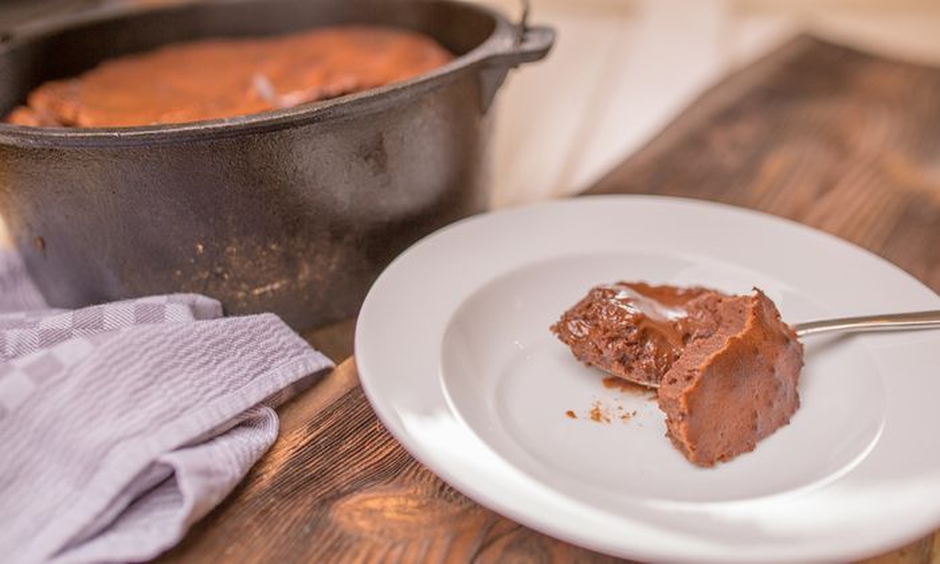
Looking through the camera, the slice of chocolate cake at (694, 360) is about 52.7 centimetres away.
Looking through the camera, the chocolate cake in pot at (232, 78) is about 72.7 centimetres away.
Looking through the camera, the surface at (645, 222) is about 64.1 centimetres away.
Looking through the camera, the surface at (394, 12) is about 77.3 centimetres away.
